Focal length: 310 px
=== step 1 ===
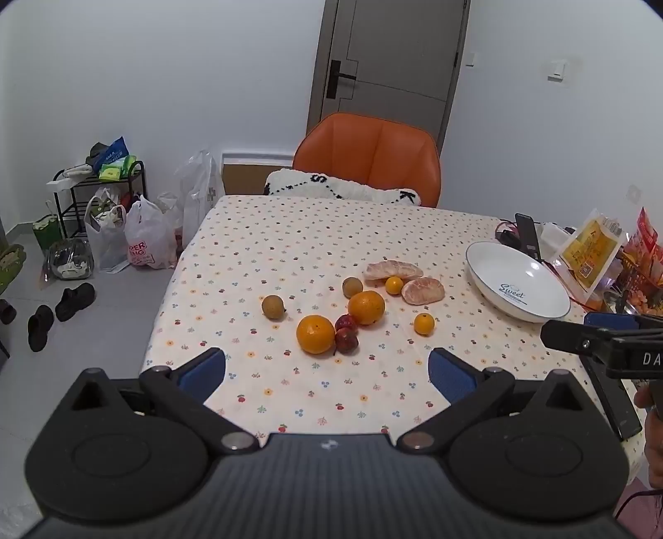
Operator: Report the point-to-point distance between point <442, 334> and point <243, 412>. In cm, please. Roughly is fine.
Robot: 25 centimeters
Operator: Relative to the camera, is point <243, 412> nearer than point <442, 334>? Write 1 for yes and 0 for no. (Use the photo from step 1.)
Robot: 1
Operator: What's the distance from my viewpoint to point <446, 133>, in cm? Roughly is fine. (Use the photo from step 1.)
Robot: 175 centimeters
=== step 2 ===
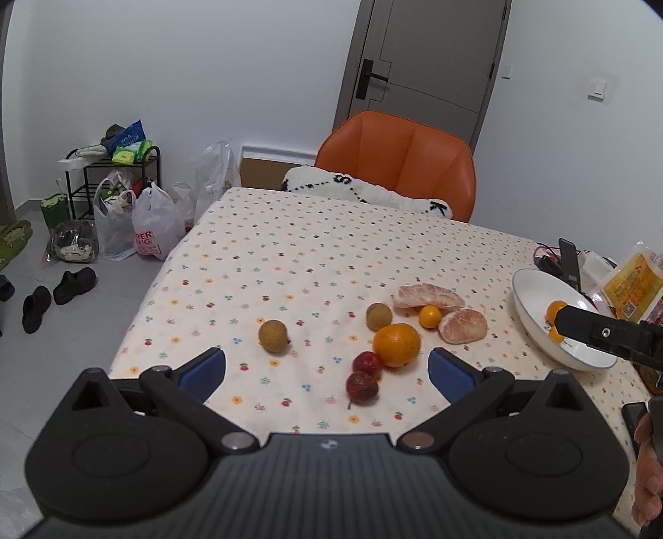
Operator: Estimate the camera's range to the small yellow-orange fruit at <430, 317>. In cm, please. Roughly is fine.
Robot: 31 centimeters
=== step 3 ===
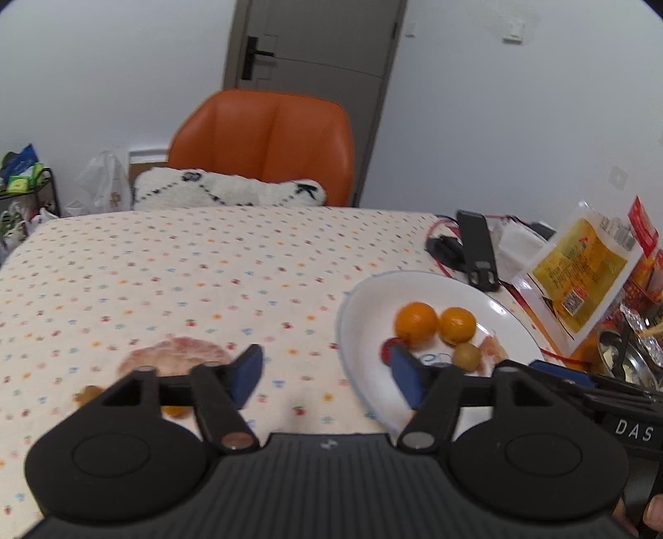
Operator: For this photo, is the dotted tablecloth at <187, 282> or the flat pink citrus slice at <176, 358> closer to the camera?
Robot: The flat pink citrus slice
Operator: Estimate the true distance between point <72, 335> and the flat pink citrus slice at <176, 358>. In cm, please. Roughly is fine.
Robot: 13 centimeters
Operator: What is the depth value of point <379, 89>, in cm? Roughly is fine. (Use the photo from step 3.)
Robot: 150 centimeters
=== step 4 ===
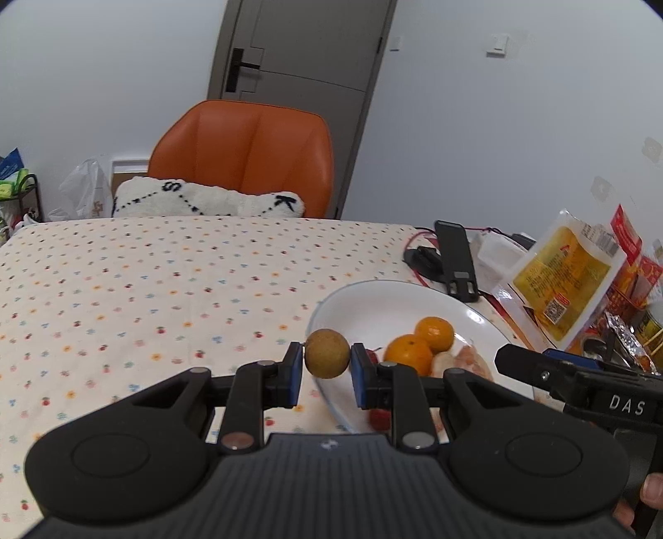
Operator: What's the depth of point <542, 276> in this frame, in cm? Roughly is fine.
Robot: 36 centimeters
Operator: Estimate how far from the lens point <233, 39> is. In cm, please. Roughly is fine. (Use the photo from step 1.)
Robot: 126 centimeters
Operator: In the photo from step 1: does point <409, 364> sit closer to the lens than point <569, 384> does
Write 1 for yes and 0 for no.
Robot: 0
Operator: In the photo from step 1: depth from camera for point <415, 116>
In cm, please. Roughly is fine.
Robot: 170 centimeters
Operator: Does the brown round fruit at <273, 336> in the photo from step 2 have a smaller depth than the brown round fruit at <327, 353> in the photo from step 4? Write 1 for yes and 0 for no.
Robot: 0
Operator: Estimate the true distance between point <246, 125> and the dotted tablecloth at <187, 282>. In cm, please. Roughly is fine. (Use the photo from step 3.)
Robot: 56 centimeters
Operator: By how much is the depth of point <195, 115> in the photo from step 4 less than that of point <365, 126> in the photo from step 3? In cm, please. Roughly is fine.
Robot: 96 centimeters
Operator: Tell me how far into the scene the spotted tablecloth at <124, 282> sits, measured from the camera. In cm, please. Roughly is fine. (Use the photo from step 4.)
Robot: 28 centimeters
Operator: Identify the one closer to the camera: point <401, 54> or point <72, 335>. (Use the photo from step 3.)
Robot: Point <72, 335>
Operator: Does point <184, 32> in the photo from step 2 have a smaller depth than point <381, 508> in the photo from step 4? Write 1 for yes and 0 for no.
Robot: 0
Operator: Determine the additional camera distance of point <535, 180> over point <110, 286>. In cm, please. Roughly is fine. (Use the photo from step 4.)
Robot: 49 centimeters
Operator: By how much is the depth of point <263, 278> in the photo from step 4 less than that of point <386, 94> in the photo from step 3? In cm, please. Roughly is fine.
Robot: 117 centimeters
